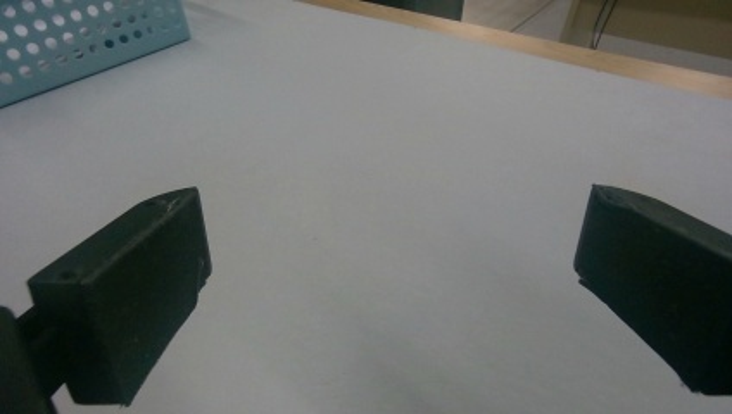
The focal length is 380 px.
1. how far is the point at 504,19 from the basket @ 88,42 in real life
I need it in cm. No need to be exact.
254
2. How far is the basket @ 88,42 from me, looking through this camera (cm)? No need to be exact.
36
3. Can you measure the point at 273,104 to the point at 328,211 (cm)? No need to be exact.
14
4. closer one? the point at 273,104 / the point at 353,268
point at 353,268
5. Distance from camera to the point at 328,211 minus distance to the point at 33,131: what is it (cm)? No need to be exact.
-7
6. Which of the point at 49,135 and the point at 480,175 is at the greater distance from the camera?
point at 49,135
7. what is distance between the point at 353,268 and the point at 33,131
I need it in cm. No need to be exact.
30
